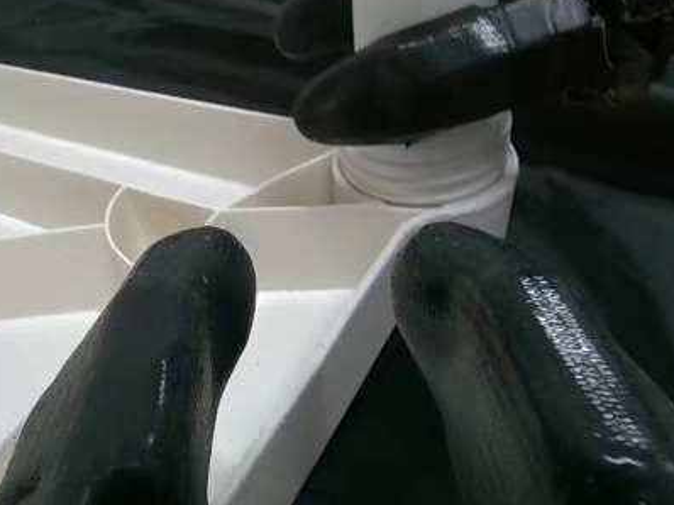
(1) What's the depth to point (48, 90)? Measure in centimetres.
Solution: 26.8
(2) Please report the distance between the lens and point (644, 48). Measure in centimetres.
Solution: 17.4
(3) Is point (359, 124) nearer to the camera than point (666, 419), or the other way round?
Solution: point (666, 419)
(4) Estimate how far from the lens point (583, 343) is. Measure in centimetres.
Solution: 6.8
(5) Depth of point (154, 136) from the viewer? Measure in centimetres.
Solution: 25.4
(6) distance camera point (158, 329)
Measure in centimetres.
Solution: 6.8
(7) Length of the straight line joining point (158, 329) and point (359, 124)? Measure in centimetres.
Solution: 10.9
